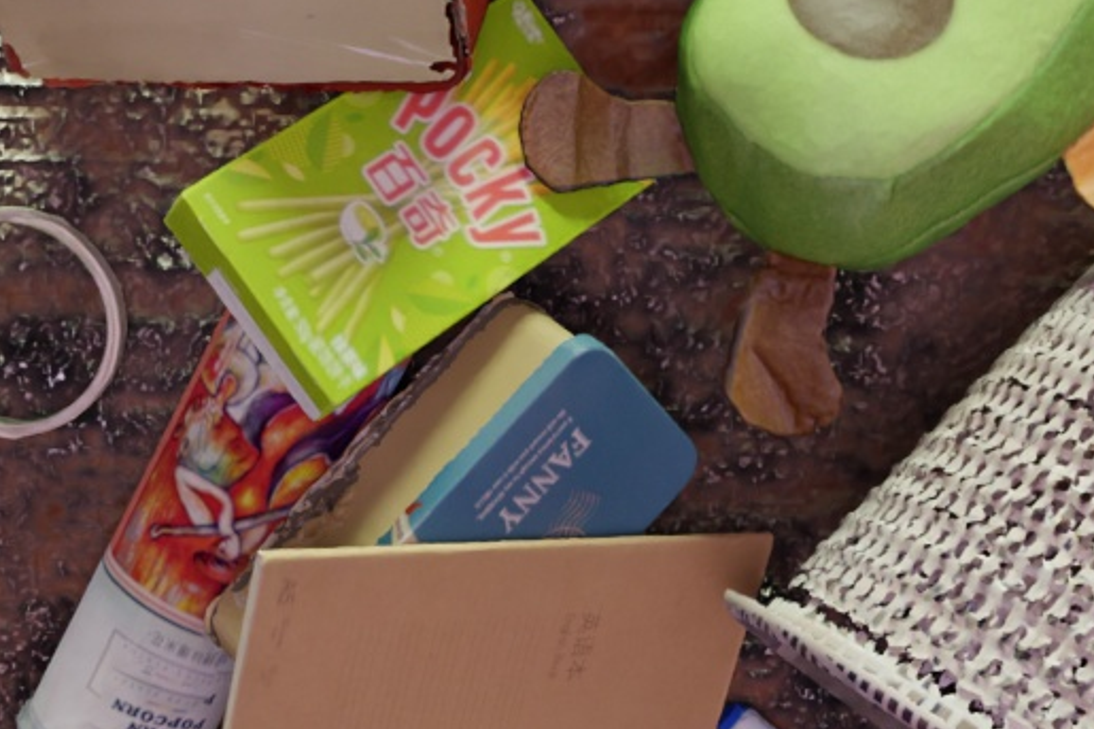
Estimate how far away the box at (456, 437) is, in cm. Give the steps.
Edges: (318, 480), (693, 477)
Real span ≈ 13.3 cm
Span in pixels = √((693 - 318)² + (480 - 477)²) = 375 px
Focal length ≈ 1950 px
Distance = focal length · real span / span in pixels = 1950 · 13.3 / 375 = 69.2 cm
